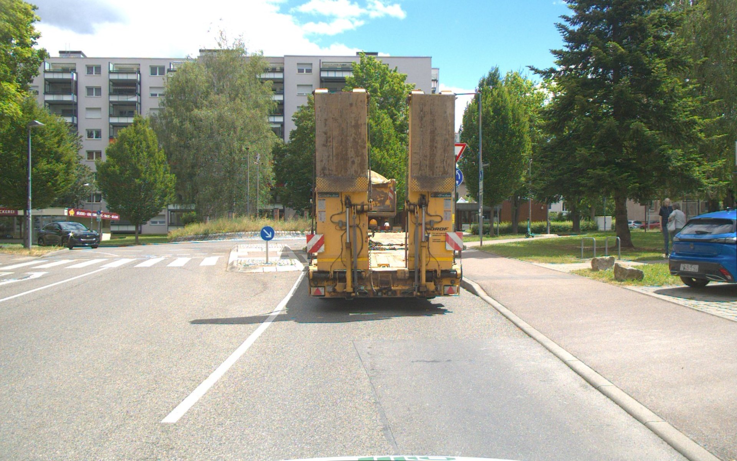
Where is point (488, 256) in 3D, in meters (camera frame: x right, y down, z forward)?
(3.90, 0.95, 21.15)

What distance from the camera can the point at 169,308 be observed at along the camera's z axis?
420 inches

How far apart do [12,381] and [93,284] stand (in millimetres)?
9166

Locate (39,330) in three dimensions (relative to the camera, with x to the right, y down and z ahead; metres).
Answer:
(-4.54, 1.34, 8.40)

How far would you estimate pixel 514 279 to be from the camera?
13925mm

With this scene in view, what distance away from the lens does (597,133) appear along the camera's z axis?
23415mm

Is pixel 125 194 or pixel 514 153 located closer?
pixel 514 153

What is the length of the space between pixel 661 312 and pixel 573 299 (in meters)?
1.94

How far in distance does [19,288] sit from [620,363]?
1236 cm

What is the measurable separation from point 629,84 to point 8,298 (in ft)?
78.5

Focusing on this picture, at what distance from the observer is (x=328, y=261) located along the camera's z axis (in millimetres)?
9951

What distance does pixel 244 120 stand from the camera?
214ft

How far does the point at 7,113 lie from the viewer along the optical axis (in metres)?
21.6

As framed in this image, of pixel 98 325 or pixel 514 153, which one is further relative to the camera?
pixel 514 153

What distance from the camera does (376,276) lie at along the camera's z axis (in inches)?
400

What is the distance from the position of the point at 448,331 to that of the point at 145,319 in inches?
182

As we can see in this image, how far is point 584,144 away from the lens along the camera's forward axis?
24.5 m

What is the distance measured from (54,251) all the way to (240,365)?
77.0ft

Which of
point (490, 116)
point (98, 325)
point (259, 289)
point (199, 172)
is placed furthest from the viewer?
point (199, 172)

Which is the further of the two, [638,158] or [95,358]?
[638,158]

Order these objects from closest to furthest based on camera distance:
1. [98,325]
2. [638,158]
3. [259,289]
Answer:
[98,325]
[259,289]
[638,158]

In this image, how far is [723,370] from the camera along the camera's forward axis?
6033 millimetres

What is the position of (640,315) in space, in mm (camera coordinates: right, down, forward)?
(3911, 1245, 9131)
